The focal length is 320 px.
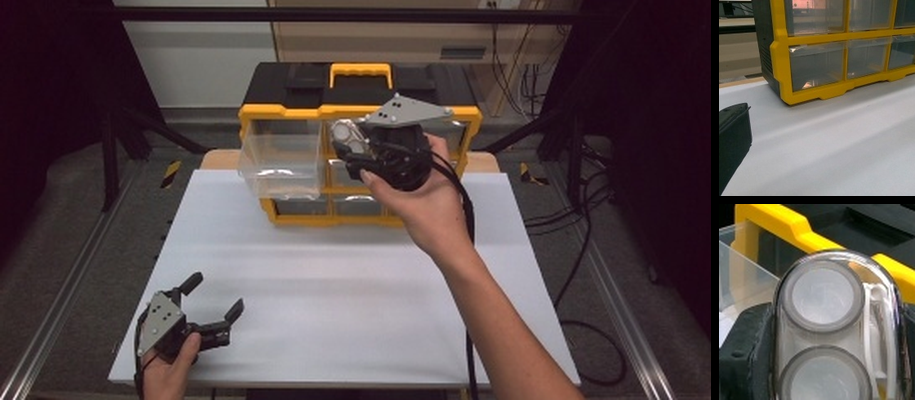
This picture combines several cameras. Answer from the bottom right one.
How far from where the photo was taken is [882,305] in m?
0.099

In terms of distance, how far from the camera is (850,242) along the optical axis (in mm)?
231

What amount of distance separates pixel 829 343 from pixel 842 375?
0.033 feet

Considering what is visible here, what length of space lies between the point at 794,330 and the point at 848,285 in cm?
2.2

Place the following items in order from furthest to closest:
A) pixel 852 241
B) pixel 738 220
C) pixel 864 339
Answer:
pixel 738 220 > pixel 852 241 > pixel 864 339

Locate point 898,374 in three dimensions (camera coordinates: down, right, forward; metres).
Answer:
(0.021, 0.023, 0.092)

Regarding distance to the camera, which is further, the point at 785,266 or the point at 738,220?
the point at 785,266

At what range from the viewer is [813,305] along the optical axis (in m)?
0.098

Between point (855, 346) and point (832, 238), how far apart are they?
0.153 meters

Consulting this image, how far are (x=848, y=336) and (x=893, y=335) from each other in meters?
0.014

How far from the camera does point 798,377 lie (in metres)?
0.091

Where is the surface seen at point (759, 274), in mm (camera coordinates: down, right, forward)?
(-19, -40, 222)

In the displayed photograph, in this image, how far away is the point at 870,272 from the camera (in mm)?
106

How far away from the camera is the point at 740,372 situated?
7.2 cm

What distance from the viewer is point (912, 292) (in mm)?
186

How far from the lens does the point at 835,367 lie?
91 millimetres

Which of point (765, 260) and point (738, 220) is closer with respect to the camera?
point (738, 220)

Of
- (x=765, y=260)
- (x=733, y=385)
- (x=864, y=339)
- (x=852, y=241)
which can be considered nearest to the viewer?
(x=733, y=385)

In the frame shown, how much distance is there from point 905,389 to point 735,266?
0.578 ft

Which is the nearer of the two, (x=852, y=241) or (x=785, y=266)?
(x=852, y=241)

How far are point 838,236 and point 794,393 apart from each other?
0.165 meters

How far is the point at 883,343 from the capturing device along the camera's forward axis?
0.308 ft

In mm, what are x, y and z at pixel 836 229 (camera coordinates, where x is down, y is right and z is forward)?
(-56, 15, 247)
